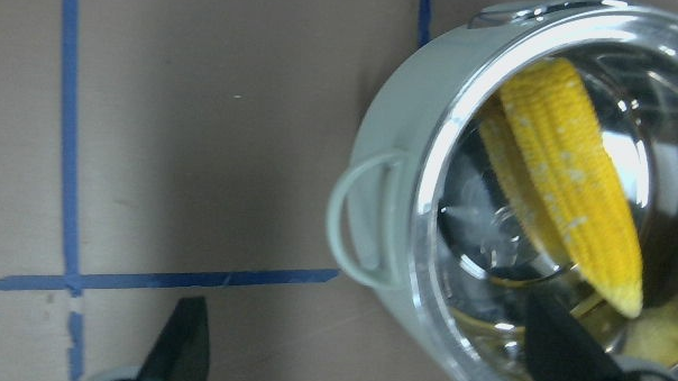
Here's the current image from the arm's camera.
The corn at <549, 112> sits 32.3 centimeters from the camera.
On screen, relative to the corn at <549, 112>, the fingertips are lower.
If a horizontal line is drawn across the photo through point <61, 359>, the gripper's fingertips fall above it.
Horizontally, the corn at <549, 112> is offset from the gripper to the right.
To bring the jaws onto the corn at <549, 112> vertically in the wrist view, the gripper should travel 4.5 centimeters up.
